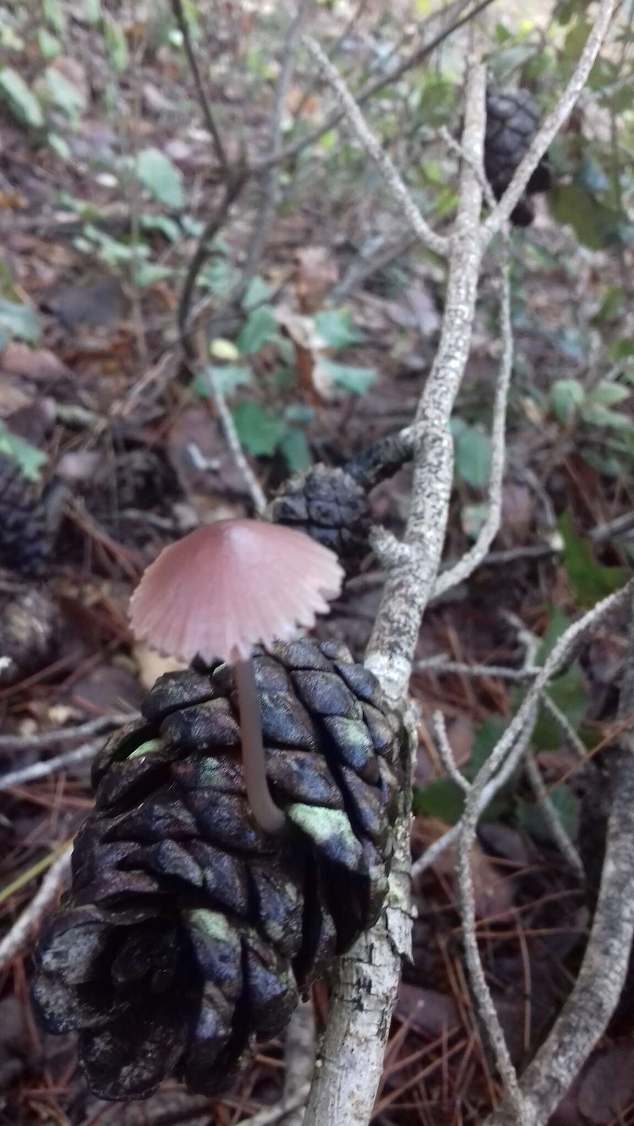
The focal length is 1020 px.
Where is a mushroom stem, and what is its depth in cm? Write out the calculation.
Location: (254, 750)
Edge pixels: (240, 662), (267, 831)
Size in pixels = √((267 − 240)² + (831 − 662)²) = 171 px
Real size ≈ 2.5 cm
Depth = focal length × real size ÷ size in pixels = 1020 × 2.5 ÷ 171 = 14.9 cm
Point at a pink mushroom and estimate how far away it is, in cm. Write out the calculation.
Location: (236, 613)
Edge pixels: (231, 520), (267, 831)
Size in pixels = √((267 − 231)² + (831 − 520)²) = 313 px
Real size ≈ 4.6 cm
Depth = focal length × real size ÷ size in pixels = 1020 × 4.6 ÷ 313 = 15.0 cm
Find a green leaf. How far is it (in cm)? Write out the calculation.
Location: (586, 567)
Edge pixels: (557, 522), (606, 596)
Size in pixels = √((606 − 557)² + (596 − 522)²) = 89 px
Real size ≈ 2.6 cm
Depth = focal length × real size ÷ size in pixels = 1020 × 2.6 ÷ 89 = 29.8 cm
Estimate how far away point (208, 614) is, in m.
0.147
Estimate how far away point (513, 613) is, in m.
0.357
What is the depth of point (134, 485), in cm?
37.2
